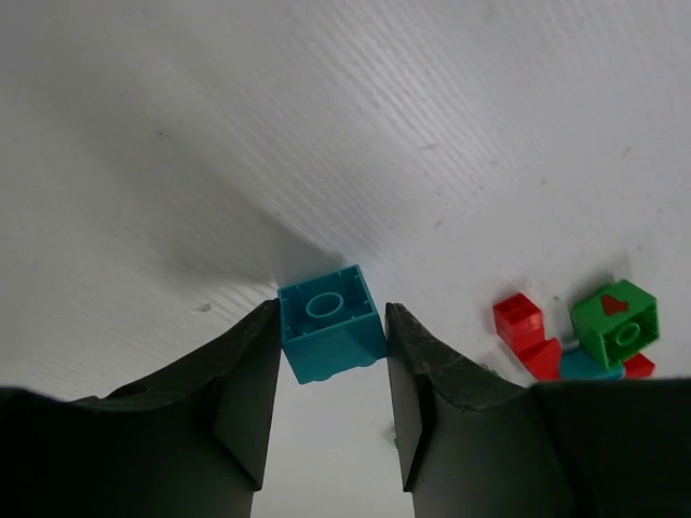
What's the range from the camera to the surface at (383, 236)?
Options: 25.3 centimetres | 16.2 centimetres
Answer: 16.2 centimetres
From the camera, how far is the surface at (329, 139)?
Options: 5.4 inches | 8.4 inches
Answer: 5.4 inches
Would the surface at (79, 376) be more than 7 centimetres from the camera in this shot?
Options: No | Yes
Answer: Yes
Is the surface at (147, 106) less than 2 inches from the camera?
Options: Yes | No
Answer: No
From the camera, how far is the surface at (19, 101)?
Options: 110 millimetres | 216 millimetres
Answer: 110 millimetres
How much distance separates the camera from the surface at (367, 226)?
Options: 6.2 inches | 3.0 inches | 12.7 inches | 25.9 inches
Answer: 6.2 inches
